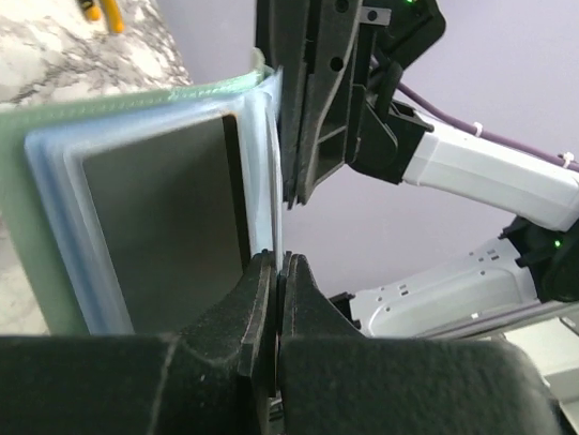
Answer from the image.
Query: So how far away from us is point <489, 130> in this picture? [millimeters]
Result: About 685 millimeters.
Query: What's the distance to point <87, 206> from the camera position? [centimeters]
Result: 12.4 centimeters or so.
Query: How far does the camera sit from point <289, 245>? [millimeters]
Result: It's 812 millimeters away.
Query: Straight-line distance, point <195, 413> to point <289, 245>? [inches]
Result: Around 30.3 inches, point to point.
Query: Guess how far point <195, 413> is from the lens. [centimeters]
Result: Roughly 4.4 centimeters from the viewpoint.
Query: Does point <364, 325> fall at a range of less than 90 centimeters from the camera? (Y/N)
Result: Y
